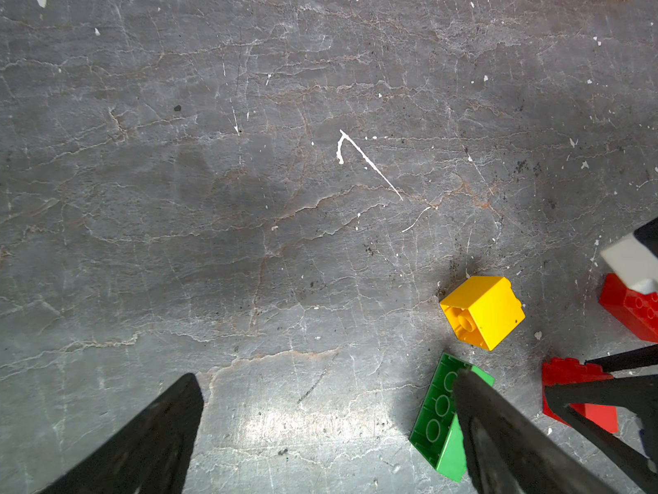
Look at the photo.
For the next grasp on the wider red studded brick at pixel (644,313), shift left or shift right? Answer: Right, no doubt.
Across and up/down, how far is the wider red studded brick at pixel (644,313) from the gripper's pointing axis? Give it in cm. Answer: In the gripper's frame, pointing the fingers straight at the wider red studded brick at pixel (644,313) calls for a shift of 27.3 cm right and 7.6 cm down.
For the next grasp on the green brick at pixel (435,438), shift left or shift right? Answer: Right, no doubt.
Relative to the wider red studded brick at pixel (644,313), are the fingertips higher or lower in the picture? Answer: The fingertips are lower in the picture.
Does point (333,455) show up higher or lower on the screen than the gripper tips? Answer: In the camera image, point (333,455) appears lower than the gripper tips.
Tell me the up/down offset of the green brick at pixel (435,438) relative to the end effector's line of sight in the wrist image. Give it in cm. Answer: The green brick at pixel (435,438) is 10.2 cm down.
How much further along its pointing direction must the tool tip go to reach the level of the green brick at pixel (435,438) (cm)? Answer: Roughly 4.2 cm ahead of the tips.
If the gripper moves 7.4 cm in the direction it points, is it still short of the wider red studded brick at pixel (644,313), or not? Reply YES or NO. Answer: YES
